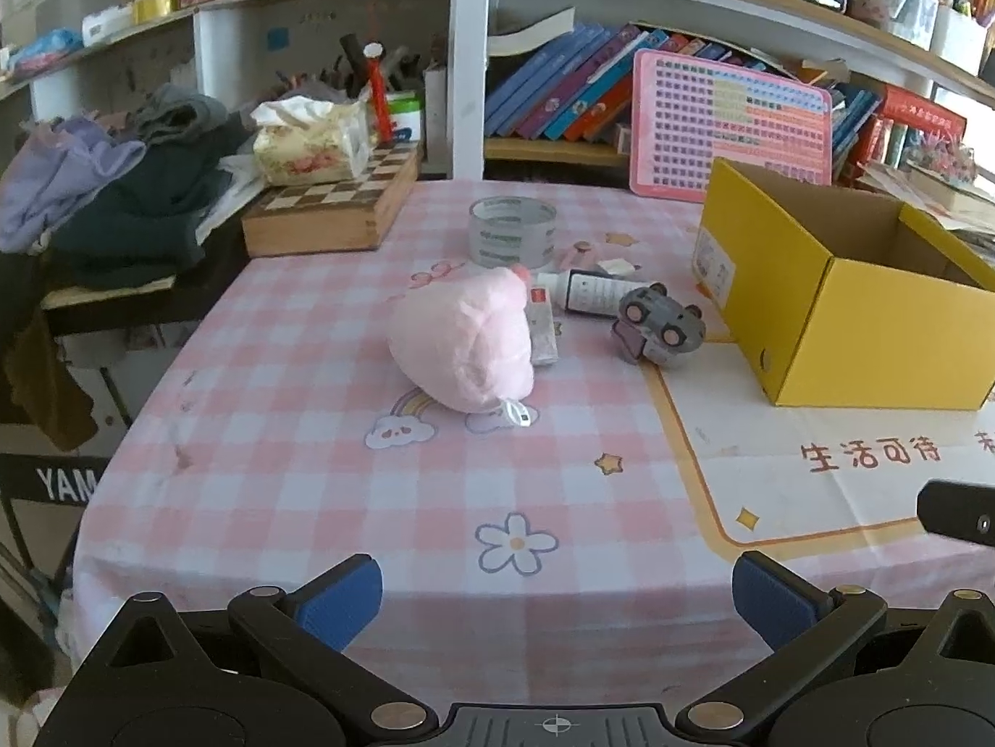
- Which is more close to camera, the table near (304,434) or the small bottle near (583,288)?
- the table
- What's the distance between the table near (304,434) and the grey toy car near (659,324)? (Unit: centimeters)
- 23.7 cm
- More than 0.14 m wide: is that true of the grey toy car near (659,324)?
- no
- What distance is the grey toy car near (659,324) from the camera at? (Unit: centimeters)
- 35.0 cm
